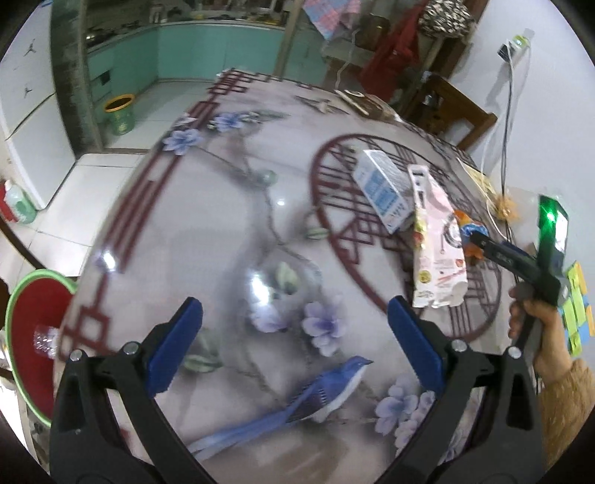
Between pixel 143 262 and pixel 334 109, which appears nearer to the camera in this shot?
pixel 143 262

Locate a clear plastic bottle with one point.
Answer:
[45,341]

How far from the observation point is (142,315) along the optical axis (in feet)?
0.523

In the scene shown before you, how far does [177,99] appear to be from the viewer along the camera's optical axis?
170.5 cm

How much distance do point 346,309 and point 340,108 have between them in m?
0.477

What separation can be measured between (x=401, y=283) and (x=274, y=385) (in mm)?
183

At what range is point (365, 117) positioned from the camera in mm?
506

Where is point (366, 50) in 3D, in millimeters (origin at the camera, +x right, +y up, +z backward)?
(313, 823, -745)

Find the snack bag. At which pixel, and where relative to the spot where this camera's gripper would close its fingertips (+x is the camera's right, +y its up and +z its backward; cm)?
(469, 228), offset (25.9, 4.3, -13.9)

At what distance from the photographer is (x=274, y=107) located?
410mm

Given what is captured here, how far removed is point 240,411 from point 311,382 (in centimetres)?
6.6

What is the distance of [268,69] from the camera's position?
1981mm

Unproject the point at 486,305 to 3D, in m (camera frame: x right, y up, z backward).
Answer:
(0.320, -0.120, -0.270)

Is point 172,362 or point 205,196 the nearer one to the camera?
point 172,362

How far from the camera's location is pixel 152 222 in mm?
211

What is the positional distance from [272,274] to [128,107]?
1858 millimetres

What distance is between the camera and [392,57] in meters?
0.698

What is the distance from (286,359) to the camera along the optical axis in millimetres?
175

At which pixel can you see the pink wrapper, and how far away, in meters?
(437,242), 0.220 meters

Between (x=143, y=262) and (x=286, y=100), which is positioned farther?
(x=286, y=100)
